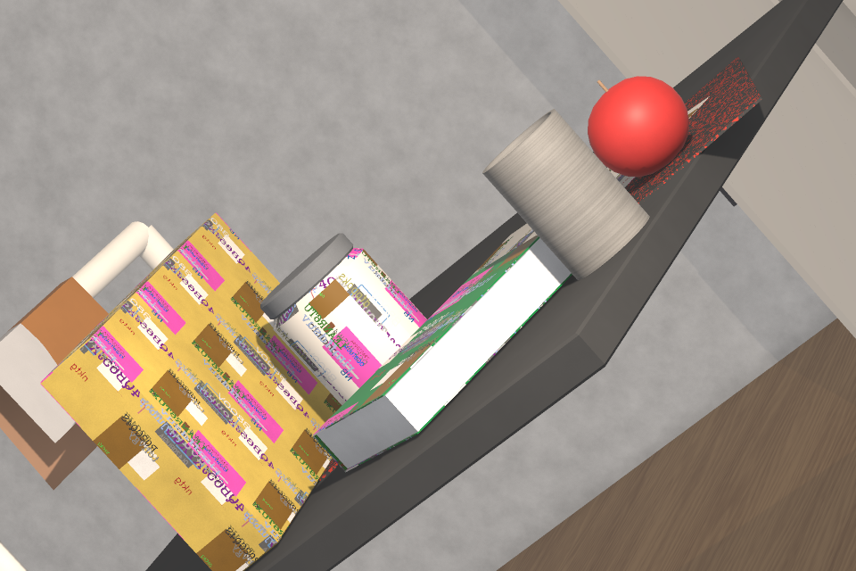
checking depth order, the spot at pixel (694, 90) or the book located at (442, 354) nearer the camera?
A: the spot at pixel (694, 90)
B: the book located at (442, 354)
B
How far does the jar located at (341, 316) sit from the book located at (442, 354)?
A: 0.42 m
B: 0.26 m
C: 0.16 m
C
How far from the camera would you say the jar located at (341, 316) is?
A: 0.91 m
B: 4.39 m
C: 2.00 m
C
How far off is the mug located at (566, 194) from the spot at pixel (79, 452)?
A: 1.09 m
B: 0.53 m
B
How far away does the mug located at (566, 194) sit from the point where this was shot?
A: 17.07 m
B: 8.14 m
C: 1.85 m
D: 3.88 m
C
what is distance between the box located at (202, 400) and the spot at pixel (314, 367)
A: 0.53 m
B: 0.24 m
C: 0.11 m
C
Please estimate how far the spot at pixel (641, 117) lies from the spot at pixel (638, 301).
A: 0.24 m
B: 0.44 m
A
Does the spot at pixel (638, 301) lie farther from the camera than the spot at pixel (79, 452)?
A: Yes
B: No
B
